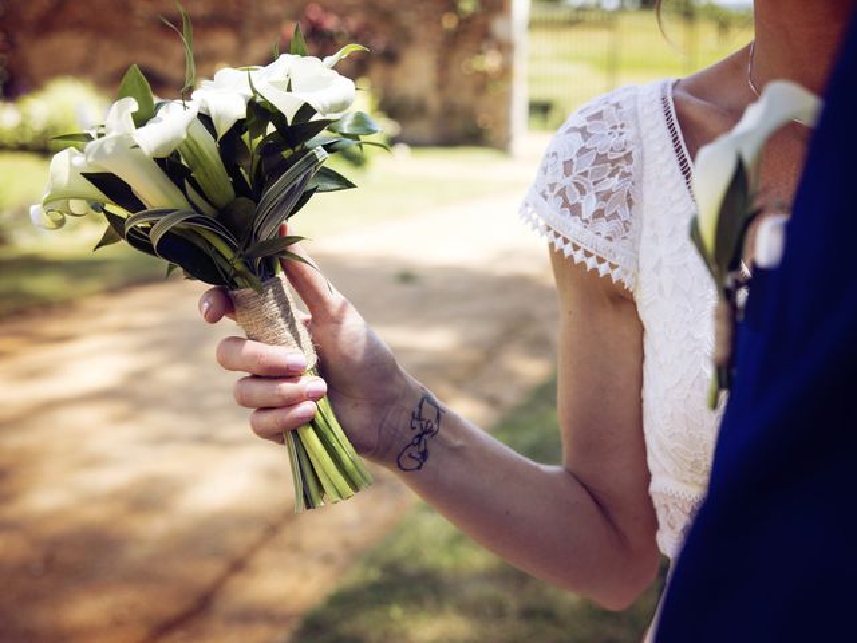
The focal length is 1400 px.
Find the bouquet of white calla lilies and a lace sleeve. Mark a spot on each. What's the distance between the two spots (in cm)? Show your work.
Bouquet of white calla lilies: pixel (228, 200), depth ≈ 93.5 cm
Lace sleeve: pixel (591, 189), depth ≈ 100.6 cm
Difference across the image ≈ 25.1 cm
Depth difference = 100.6 - 93.5 = 7.1 cm
Distance = sqrt(difference across the image^2 + depth difference^2) = sqrt(25.1^2 + 7.1^2) = 26.1 cm
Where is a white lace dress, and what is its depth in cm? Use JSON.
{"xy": [650, 257], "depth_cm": 97.8}
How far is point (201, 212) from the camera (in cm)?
92.6
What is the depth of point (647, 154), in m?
0.996
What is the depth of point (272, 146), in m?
0.945
